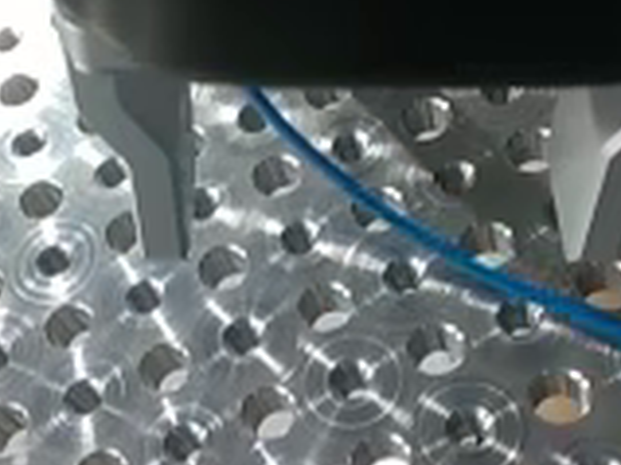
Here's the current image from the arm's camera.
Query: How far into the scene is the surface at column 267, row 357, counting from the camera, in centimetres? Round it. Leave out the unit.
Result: 19
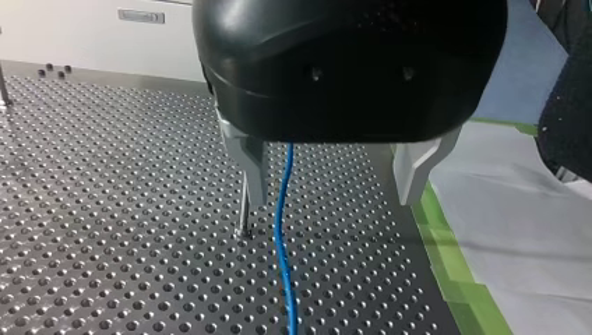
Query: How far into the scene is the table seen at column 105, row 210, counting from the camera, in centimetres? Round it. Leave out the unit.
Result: 44
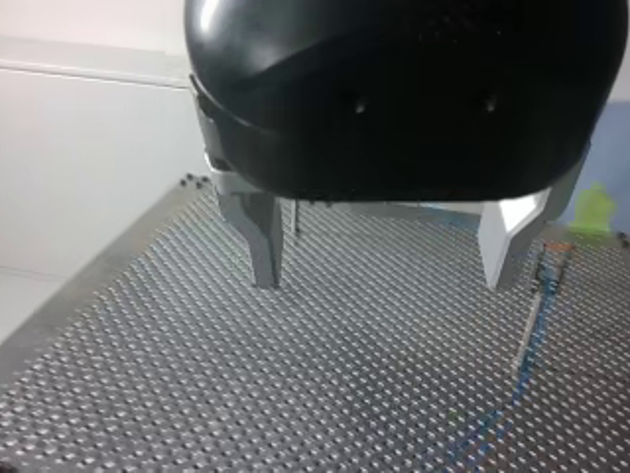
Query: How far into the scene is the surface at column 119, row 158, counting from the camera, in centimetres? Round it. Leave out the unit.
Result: 170
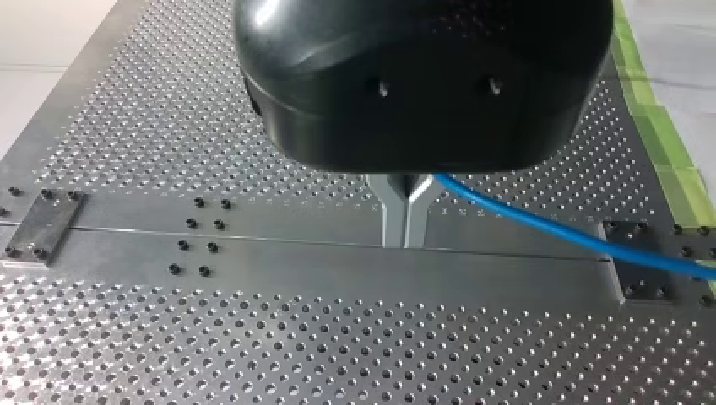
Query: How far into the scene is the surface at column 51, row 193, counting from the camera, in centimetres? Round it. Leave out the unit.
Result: 58
